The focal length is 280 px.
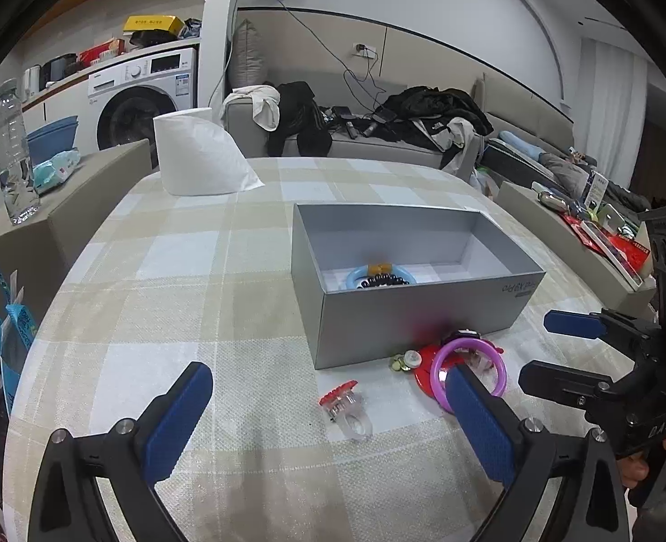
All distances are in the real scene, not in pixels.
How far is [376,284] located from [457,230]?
0.373 feet

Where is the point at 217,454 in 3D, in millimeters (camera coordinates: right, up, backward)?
(-59, -93, -110)

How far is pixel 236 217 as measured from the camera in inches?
12.01

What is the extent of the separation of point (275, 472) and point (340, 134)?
1.36 meters

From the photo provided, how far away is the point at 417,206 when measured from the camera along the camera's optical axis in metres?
0.22

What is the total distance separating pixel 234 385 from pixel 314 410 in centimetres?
4.9

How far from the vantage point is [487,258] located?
23.8 centimetres

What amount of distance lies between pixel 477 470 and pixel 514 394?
6.9 centimetres

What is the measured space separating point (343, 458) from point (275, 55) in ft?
6.26

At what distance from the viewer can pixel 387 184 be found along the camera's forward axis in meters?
0.45

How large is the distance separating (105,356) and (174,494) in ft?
0.36

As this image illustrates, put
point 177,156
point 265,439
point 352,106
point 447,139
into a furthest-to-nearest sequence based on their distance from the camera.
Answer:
point 352,106
point 447,139
point 177,156
point 265,439

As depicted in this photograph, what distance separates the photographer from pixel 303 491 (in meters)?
0.10

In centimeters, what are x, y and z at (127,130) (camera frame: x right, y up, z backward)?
(-102.5, 73.6, -98.5)

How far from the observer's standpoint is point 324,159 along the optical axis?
53.4 cm

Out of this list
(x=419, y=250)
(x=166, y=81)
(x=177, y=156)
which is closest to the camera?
(x=419, y=250)

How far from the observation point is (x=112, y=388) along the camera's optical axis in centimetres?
12.2

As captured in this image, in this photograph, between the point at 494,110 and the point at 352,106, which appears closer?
the point at 352,106

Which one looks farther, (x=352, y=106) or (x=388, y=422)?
(x=352, y=106)

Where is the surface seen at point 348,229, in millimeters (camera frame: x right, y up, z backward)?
(13, 33, -220)

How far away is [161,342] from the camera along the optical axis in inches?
6.25

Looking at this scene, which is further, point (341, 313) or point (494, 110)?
point (494, 110)

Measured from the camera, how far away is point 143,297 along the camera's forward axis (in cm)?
18.9
